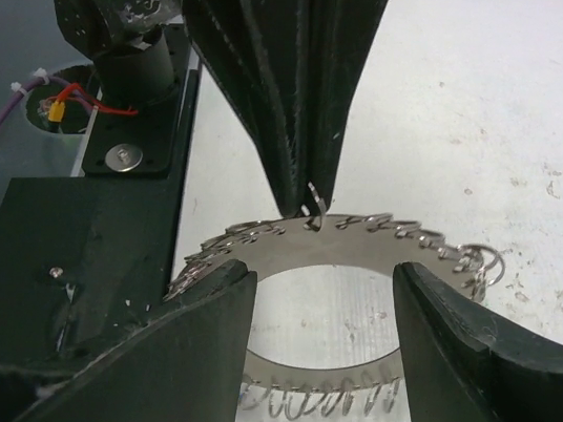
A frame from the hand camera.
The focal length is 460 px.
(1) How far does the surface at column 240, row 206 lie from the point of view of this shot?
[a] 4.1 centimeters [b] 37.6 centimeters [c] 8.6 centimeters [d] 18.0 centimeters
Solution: b
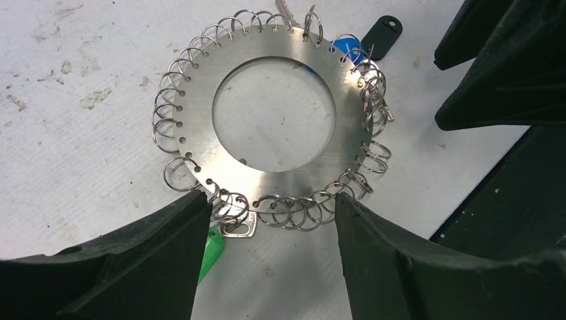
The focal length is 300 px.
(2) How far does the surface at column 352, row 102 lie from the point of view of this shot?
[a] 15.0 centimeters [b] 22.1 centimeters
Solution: b
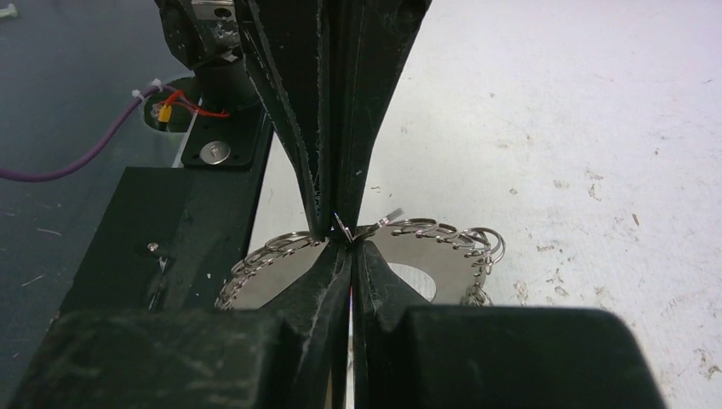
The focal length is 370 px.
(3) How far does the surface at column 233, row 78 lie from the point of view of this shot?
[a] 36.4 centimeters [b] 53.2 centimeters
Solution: a
